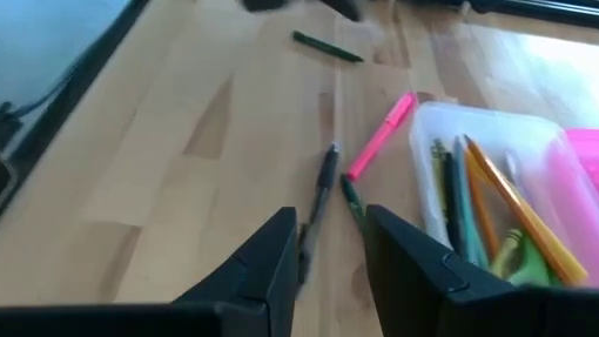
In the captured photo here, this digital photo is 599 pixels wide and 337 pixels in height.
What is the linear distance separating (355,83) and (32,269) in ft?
1.033

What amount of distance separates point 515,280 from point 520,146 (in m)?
0.141

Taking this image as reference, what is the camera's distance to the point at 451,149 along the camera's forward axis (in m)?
0.343

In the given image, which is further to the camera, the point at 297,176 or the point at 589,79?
the point at 589,79

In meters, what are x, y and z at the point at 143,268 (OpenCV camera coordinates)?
(-0.100, 0.064, 0.246)

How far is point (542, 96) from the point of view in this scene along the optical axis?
1.406ft

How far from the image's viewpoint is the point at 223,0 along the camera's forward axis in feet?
1.546

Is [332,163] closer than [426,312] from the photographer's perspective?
No

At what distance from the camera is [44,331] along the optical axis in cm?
3.6

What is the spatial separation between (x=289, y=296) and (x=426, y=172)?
0.266 metres

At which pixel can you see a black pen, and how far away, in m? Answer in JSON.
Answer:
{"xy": [321, 184], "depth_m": 0.302}

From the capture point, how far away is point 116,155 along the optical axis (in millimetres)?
299

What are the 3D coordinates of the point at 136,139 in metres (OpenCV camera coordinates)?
(-0.134, -0.024, 0.312)

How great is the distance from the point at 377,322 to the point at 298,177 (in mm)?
121

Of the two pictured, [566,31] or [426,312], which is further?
[566,31]

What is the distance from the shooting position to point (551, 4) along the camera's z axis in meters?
0.553

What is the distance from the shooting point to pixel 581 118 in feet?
1.361

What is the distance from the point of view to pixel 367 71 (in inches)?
16.36
